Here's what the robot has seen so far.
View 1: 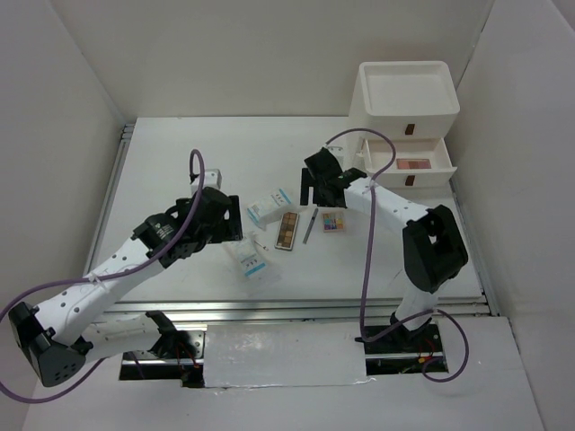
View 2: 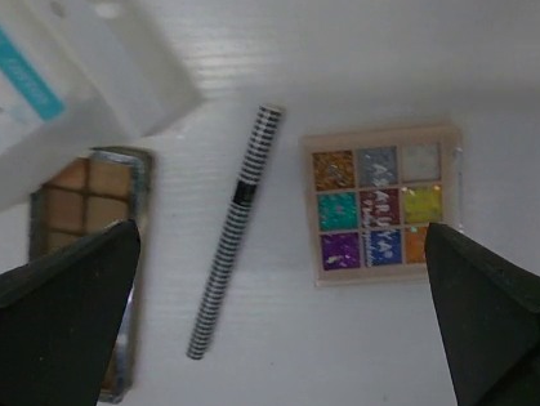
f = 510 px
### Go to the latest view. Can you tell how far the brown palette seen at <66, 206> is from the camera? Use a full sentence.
From where the picture was taken, the brown palette seen at <66, 206> is about 240 mm away.

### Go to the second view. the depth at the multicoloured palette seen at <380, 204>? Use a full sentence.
Seen from the camera, the multicoloured palette seen at <380, 204> lies at a depth of 227 mm.

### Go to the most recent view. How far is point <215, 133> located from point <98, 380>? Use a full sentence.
The distance from point <215, 133> to point <98, 380> is 126 mm.

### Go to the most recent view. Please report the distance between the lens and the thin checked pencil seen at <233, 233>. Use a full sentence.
Relative to the camera, the thin checked pencil seen at <233, 233> sits at a depth of 234 mm.

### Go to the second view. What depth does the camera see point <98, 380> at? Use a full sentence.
The z-distance from the camera to point <98, 380> is 128 mm.

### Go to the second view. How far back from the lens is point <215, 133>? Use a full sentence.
The depth of point <215, 133> is 228 mm.

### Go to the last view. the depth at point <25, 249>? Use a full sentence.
The distance from the camera to point <25, 249> is 253 mm.

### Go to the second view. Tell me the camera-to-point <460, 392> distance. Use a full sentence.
The distance from the camera to point <460, 392> is 119 mm.

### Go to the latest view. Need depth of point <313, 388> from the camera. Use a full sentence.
Point <313, 388> is at a depth of 261 mm.

